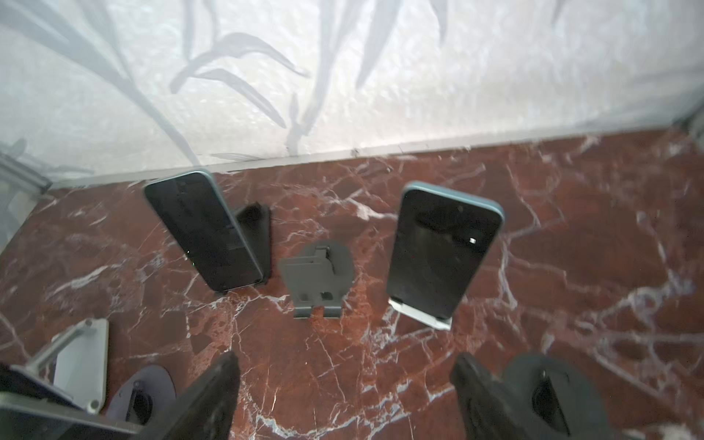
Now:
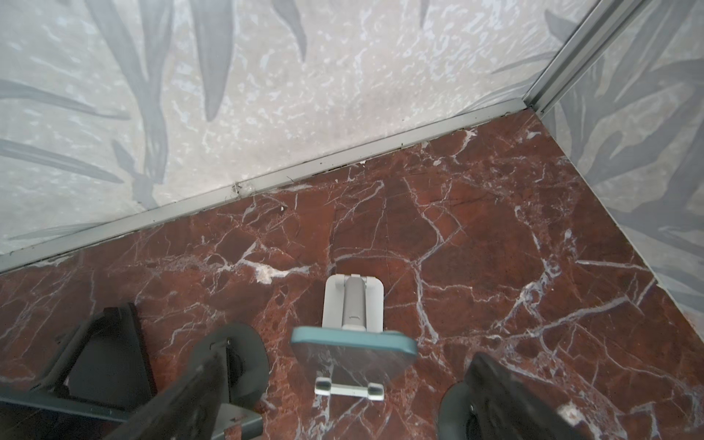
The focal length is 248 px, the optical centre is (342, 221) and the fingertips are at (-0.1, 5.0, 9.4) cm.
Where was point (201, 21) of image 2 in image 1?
[378, 9]
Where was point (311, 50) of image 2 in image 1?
[448, 38]
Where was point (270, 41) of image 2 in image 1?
[418, 28]
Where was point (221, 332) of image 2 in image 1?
[323, 242]
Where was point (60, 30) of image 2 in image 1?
[301, 11]
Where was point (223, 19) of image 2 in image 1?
[393, 8]
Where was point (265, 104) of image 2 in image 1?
[399, 81]
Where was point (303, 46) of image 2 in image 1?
[443, 34]
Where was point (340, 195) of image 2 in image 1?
[441, 169]
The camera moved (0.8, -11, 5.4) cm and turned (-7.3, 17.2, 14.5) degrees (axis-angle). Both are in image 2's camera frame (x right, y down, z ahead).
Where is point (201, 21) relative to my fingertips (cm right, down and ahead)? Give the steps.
In image 1: (378, 9)
Lens distortion: small, but non-square pixels can throw off triangulation
Depth ≈ 19.2 cm
Right of the camera ≈ -10.9 cm
Down from the camera ≈ -14.5 cm
From the fingertips = (right, down, depth) - fingertips = (-10.9, -14.5, 19.2) - (-0.1, 5.0, 9.4) = (-10.8, -19.5, 9.8) cm
Is that point where the fingertips would close? no
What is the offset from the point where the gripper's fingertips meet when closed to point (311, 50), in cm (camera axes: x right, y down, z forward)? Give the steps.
In image 1: (448, 38)
Lens distortion: small, but non-square pixels can throw off triangulation
Depth ≈ 23.7 cm
Right of the camera ≈ -3.0 cm
Down from the camera ≈ -15.4 cm
From the fingertips = (right, down, depth) - fingertips = (-3.0, -15.4, 23.7) - (-0.1, 5.0, 9.4) = (-2.9, -20.4, 14.3) cm
Is that point where the fingertips would close? no
